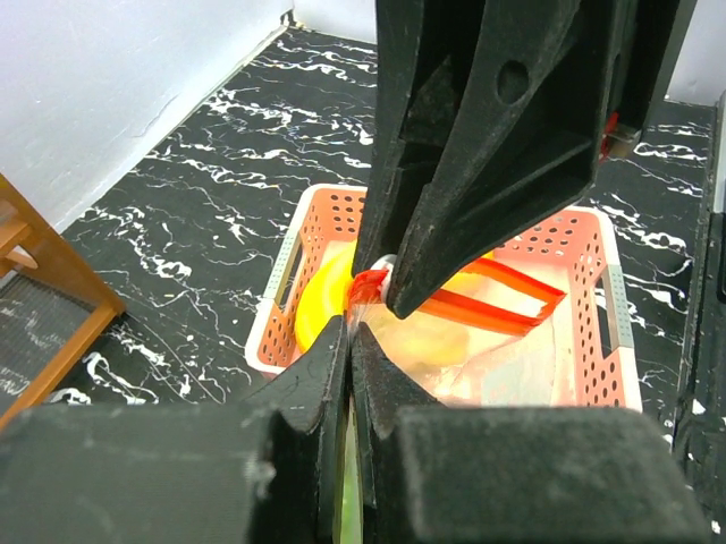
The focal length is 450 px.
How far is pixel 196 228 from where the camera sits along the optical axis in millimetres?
551

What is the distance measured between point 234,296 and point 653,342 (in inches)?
16.77

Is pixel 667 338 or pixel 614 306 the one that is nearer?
pixel 614 306

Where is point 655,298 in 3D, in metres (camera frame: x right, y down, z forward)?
(0.306, 0.024, 0.449)

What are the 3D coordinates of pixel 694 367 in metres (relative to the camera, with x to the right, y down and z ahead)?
(0.314, 0.086, 0.406)

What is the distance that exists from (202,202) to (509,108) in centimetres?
53.1

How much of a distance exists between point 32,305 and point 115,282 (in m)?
0.09

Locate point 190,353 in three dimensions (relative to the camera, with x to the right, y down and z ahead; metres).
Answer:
(-0.168, 0.079, 0.451)

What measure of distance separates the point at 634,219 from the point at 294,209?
1.322ft

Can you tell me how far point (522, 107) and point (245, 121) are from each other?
0.63 meters

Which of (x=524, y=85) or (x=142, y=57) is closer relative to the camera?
(x=524, y=85)

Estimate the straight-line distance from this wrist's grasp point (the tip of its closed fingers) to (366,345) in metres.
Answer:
0.03

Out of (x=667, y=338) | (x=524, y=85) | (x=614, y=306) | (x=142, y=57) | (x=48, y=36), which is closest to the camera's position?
(x=524, y=85)

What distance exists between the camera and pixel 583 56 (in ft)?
0.36

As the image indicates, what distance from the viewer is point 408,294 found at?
0.14m

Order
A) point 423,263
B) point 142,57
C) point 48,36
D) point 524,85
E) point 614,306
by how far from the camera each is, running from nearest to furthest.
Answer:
1. point 524,85
2. point 423,263
3. point 614,306
4. point 48,36
5. point 142,57

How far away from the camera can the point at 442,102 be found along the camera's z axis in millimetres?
132

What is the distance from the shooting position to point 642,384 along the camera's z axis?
1.309 ft

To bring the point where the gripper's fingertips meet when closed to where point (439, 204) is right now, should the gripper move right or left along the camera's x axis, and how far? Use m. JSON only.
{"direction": "right", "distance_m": 0.025}

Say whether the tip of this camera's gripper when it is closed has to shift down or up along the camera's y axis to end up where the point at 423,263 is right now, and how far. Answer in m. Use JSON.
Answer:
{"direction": "up", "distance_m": 0.022}

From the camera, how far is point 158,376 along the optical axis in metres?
0.44

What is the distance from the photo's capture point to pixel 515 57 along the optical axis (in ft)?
0.32

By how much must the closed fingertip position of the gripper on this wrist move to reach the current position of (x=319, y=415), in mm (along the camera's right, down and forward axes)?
(-4, 4, -77)

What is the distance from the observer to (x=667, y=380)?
0.40 m

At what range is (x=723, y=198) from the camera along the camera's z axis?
0.52 m

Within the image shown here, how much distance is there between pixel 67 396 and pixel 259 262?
233 mm

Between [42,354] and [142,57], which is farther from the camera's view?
[142,57]
